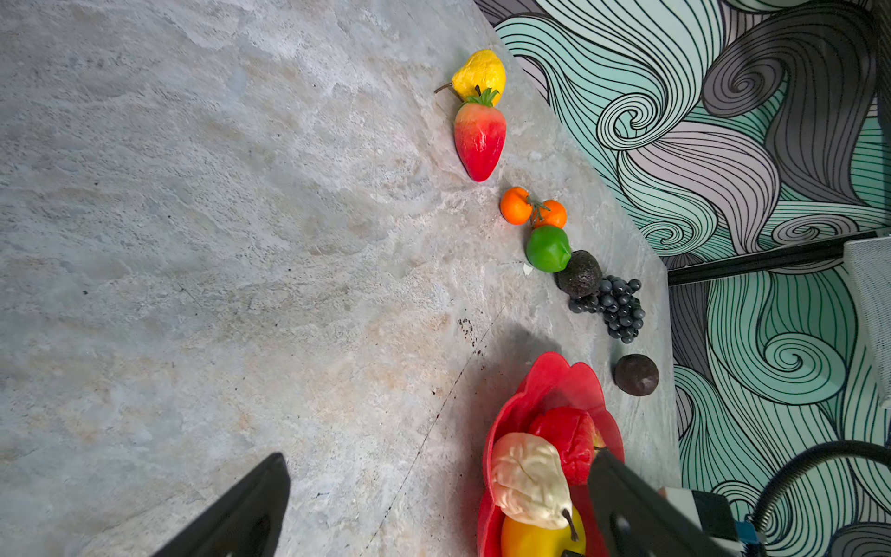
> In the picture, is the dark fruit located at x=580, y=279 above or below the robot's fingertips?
In the picture, the dark fruit located at x=580, y=279 is above the robot's fingertips.
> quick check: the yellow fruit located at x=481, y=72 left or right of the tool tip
Looks like right.
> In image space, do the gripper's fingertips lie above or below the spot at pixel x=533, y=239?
In the photo, the gripper's fingertips are below the spot at pixel x=533, y=239.
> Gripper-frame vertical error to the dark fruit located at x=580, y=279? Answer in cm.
It's 9 cm down in the gripper's frame.
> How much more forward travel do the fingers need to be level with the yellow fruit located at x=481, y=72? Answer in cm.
Estimated 34 cm.
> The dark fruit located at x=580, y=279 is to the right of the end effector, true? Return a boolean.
true
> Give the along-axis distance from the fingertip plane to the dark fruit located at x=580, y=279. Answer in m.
0.31 m in the pointing direction.
